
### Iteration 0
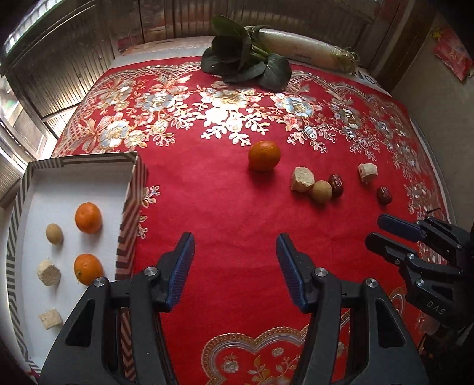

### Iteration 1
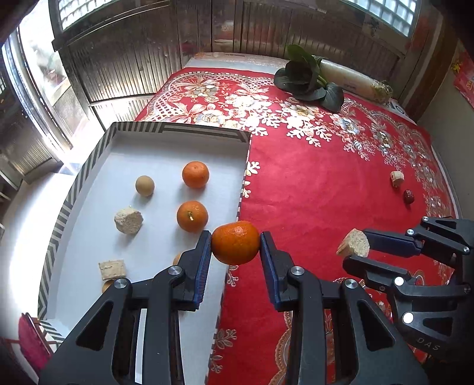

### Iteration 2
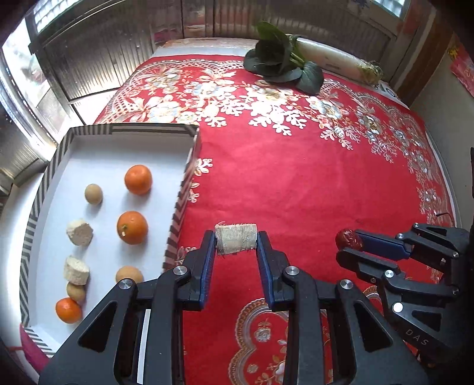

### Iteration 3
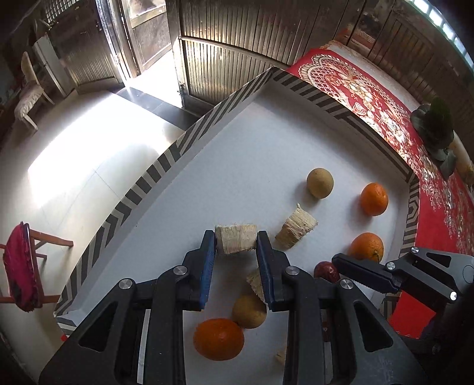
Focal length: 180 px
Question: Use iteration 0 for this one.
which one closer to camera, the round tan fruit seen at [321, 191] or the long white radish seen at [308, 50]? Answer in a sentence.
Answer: Checking the round tan fruit seen at [321, 191] against the long white radish seen at [308, 50], the one with less depth is the round tan fruit.

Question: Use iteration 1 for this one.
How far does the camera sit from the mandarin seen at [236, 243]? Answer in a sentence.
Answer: In camera coordinates, the mandarin seen at [236, 243] has a depth of 4.2 in.

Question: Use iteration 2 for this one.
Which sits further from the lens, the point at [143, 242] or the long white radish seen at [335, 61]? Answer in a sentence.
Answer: Of the pair the long white radish seen at [335, 61] and the point at [143, 242], the one farther out is the long white radish seen at [335, 61].

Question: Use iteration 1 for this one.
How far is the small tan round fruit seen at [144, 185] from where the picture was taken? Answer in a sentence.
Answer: Relative to the camera, the small tan round fruit seen at [144, 185] sits at a depth of 7.8 in.

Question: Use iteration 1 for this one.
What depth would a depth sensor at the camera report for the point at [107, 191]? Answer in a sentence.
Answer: The distance from the camera to the point at [107, 191] is 8.3 in.

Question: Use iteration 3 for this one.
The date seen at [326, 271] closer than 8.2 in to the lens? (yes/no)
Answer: Yes

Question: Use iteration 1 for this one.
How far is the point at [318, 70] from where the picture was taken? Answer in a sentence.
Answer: Looking through the camera, the point at [318, 70] is about 10.8 in away.

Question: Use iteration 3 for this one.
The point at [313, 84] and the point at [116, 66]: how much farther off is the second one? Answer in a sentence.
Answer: From the camera, the point at [116, 66] is more distant than the point at [313, 84] by 33.7 in.

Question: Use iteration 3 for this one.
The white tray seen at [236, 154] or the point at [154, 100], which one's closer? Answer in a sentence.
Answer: Between the point at [154, 100] and the white tray seen at [236, 154], the one closer to the camera is the white tray seen at [236, 154].

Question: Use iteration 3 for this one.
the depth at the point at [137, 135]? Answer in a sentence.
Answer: Along the camera's viewing axis, the point at [137, 135] is 43.6 in out.

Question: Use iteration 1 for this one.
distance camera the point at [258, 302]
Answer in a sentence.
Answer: From where the picture was taken, the point at [258, 302] is about 6.3 in away.

